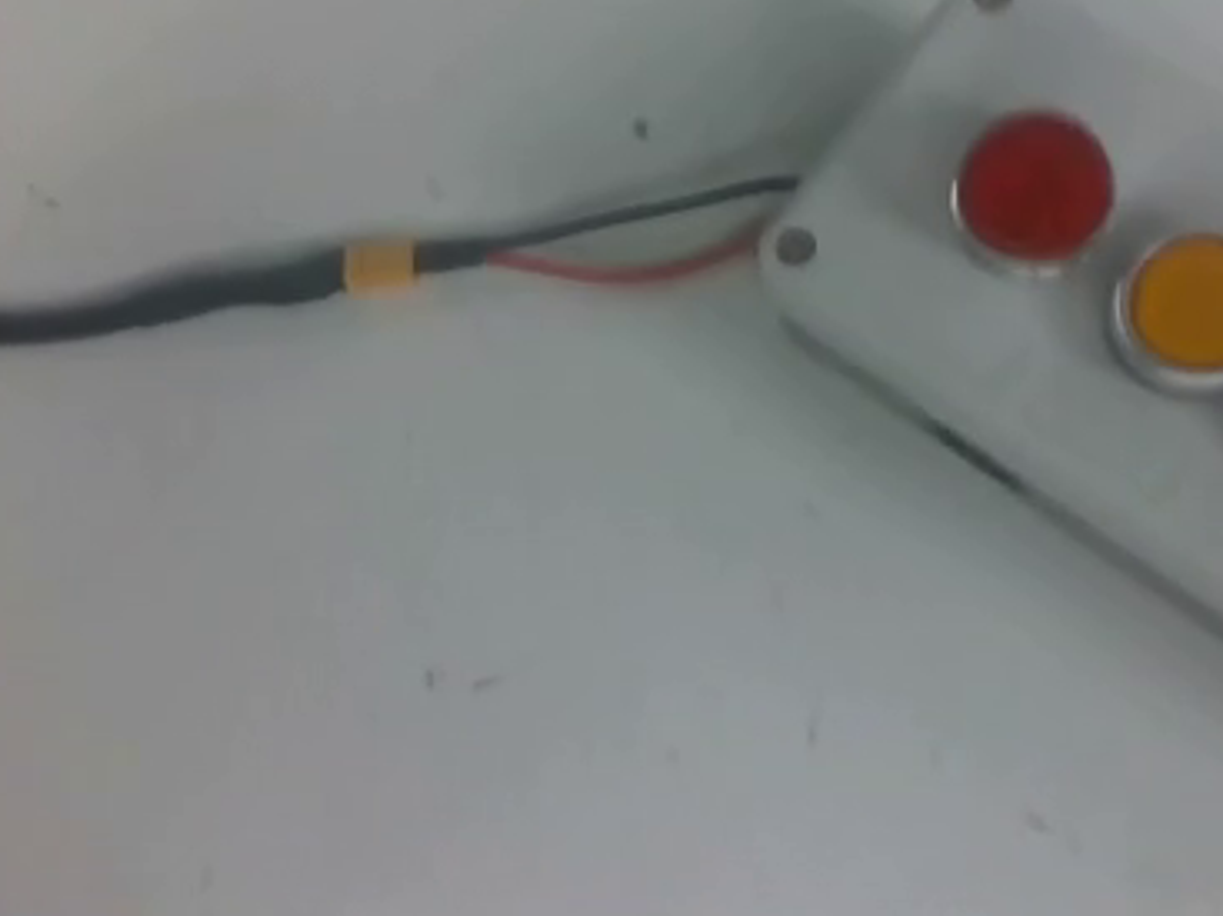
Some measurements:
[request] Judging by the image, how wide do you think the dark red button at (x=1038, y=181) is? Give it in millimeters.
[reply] 26 mm
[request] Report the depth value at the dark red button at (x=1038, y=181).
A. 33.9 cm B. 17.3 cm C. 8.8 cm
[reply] A. 33.9 cm
